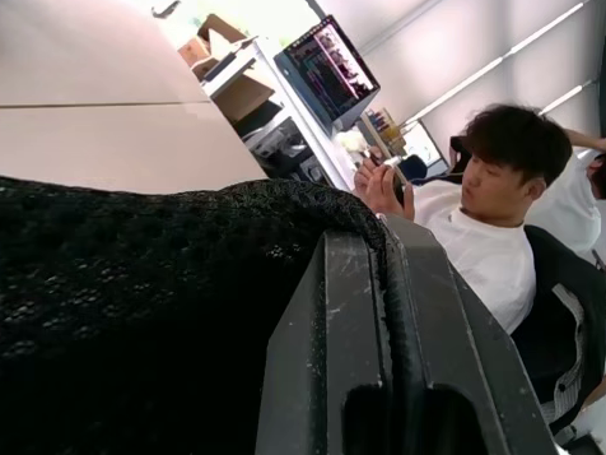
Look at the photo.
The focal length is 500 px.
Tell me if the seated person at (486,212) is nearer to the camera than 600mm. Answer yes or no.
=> No
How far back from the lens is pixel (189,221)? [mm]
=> 89
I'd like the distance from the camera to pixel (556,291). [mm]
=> 924
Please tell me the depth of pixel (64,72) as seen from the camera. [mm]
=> 394
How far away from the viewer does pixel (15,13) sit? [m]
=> 0.380
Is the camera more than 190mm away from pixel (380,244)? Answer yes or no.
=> No
